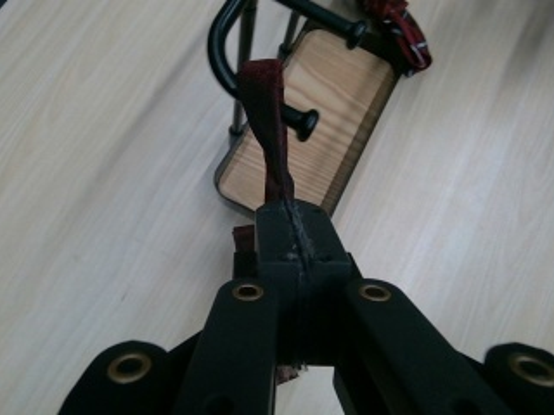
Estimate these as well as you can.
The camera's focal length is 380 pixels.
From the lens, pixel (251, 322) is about 2.5in away.
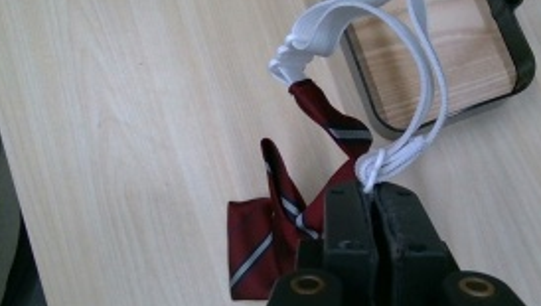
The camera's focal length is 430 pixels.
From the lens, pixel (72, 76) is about 12.0in away.
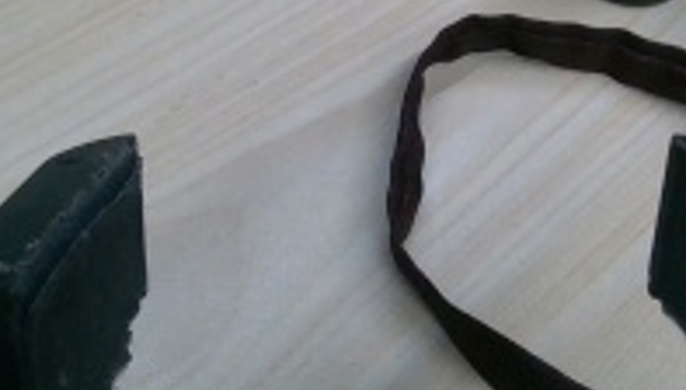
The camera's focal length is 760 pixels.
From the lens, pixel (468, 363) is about 6.3in away.
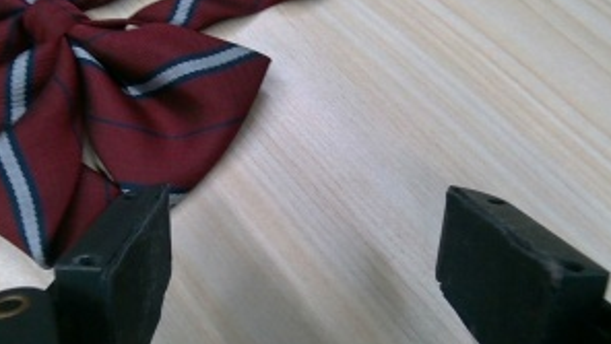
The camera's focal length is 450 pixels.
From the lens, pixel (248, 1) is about 5.8in away.
